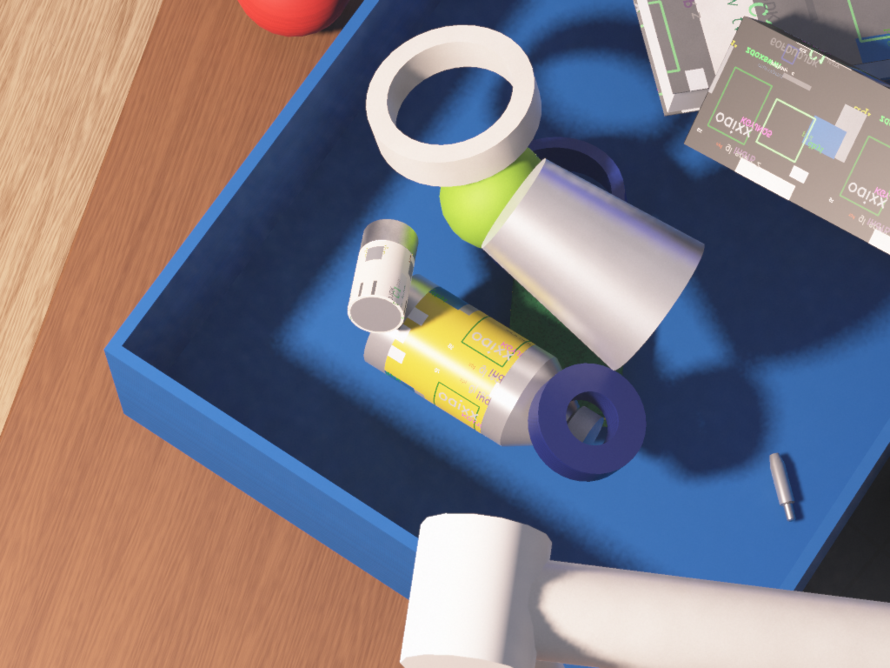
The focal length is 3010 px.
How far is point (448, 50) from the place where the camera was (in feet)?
5.885

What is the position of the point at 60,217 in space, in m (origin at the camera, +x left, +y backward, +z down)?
(0.334, -2.614, -0.102)

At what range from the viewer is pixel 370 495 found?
1.805m

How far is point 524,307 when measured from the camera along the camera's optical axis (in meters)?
1.819

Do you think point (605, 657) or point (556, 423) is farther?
point (556, 423)

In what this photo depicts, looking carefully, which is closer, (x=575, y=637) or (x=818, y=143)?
(x=575, y=637)

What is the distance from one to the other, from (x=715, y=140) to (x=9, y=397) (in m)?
0.970

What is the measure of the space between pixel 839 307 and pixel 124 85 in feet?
3.232

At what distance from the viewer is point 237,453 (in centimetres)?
173.1

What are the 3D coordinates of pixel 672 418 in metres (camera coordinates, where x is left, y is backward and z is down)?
(-0.138, -1.822, 0.051)

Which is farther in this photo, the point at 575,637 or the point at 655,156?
the point at 655,156

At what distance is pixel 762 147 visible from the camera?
68.83 inches

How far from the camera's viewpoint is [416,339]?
1753mm

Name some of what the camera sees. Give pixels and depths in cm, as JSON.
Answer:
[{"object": "plug", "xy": [782, 485], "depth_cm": 179.9}]

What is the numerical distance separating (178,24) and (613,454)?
1.379 feet

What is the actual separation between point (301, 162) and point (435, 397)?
178mm

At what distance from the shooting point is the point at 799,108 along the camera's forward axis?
1738 mm

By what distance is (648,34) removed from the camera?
71.05 inches
